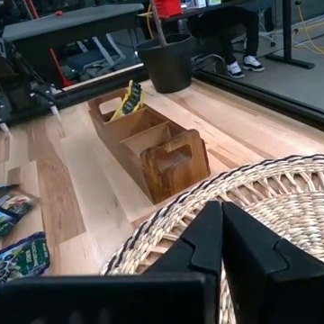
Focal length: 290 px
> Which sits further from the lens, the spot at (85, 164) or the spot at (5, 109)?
The spot at (5, 109) is deeper.
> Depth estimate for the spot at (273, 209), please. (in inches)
It's 10.6 inches away.
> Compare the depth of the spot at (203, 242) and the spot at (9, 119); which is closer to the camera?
The nearer one is the spot at (203, 242).
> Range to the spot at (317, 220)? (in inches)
The depth is 9.6 inches.
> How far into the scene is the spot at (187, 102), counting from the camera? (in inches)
The camera is 22.2 inches from the spot at (187, 102).
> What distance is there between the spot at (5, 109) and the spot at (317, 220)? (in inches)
Somewhere around 27.2 inches.
